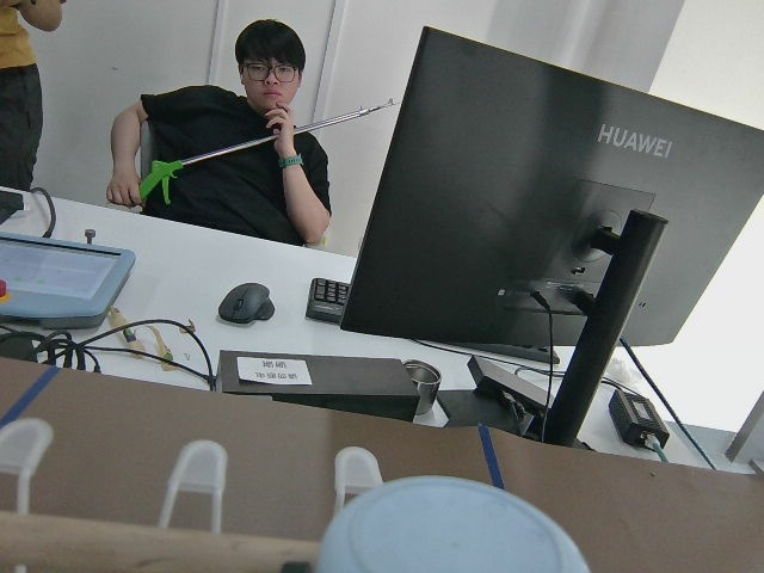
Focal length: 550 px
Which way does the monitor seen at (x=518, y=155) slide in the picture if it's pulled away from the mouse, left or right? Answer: right
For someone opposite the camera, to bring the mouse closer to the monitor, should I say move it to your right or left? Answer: left
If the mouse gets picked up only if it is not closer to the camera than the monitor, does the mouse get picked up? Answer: yes
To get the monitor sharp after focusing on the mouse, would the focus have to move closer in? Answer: yes
